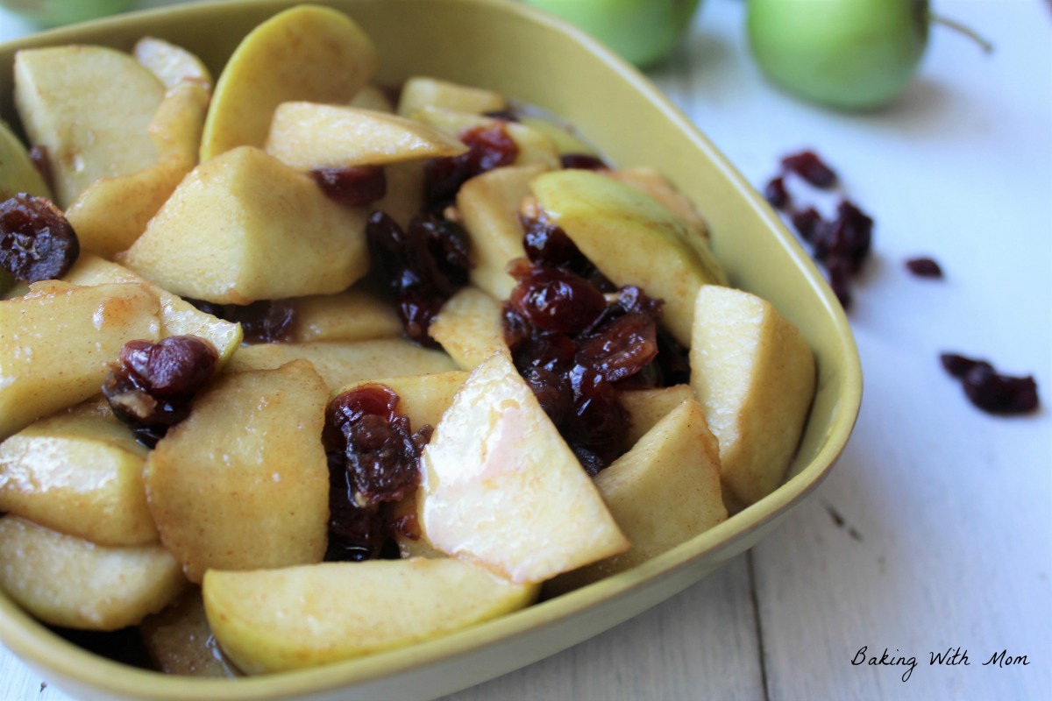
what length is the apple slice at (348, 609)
In the real world, the longest dimension of the apple slice at (348, 609) is about 50 mm.
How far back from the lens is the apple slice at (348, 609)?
Seen from the camera, the apple slice at (348, 609) lies at a depth of 197 mm.
